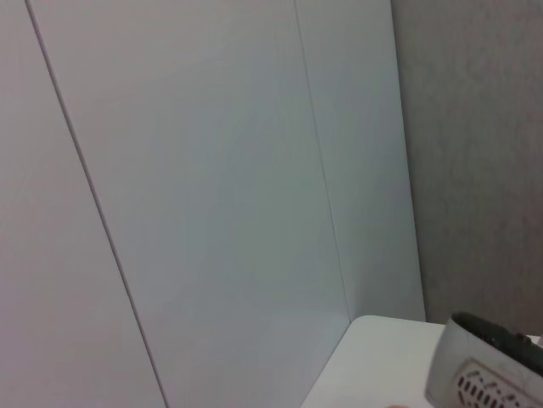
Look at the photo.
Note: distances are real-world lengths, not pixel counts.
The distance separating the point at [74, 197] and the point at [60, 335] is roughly 10.0 centimetres.
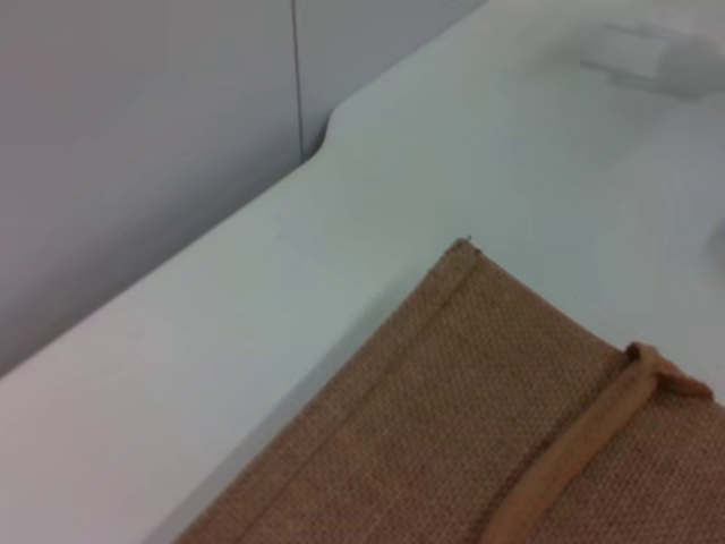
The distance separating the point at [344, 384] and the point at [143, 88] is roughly 16.6 centimetres.
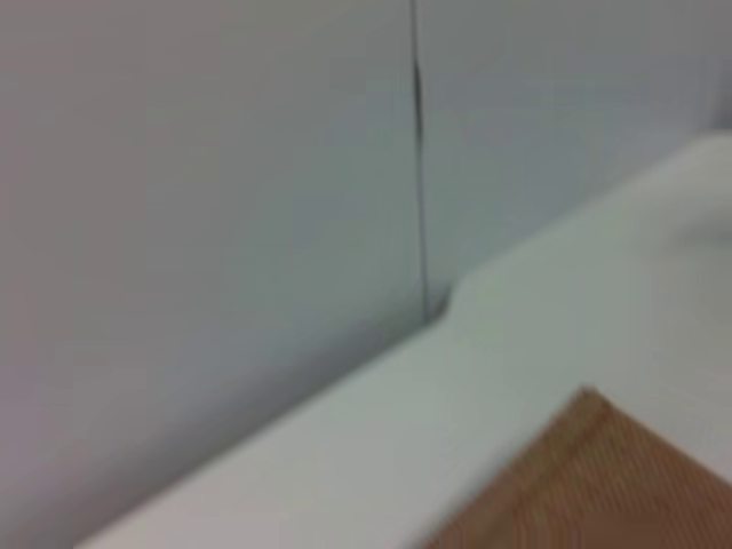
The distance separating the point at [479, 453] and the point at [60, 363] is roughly 20.2 centimetres.
